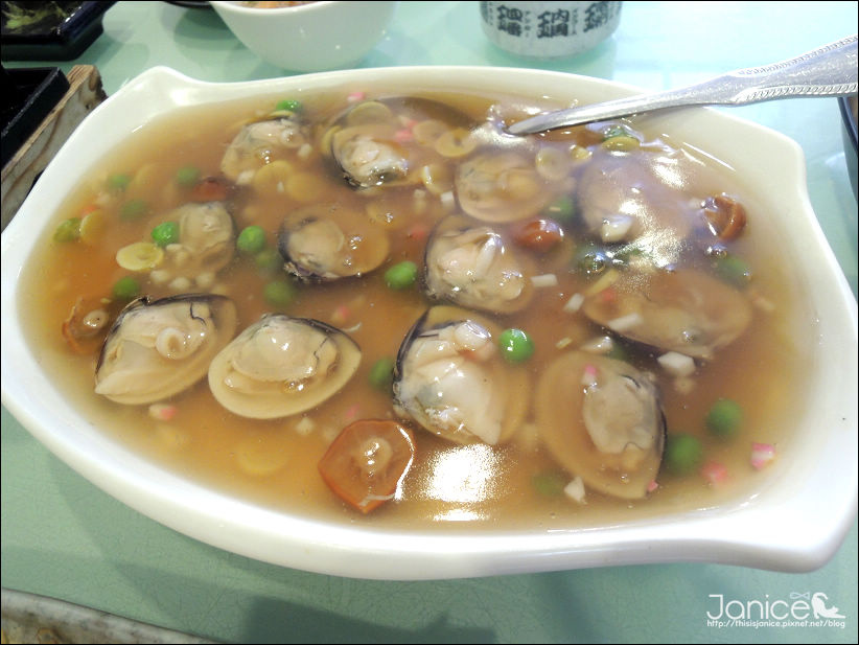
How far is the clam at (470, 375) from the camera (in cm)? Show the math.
Edges: (461, 308), (461, 443)
Actual size ~ 3.8 cm
Size in pixels = 443 - 308 = 135 px
Focal length ~ 600 px
Depth = focal length * actual size / size in pixels = 600 * 3.8 / 135 = 16.9 cm
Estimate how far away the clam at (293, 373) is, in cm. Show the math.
Edges: (208, 367), (358, 366)
Actual size ~ 4.4 cm
Size in pixels = sqrt((358 - 208)**2 + (367 - 366)**2) = 150 px
Depth = focal length * actual size / size in pixels = 600 * 4.4 / 150 = 17.6 cm
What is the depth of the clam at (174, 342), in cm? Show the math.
Edges: (104, 340), (230, 340)
Actual size ~ 3.8 cm
Size in pixels = 230 - 104 = 126 px
Depth = focal length * actual size / size in pixels = 600 * 3.8 / 126 = 18.1 cm
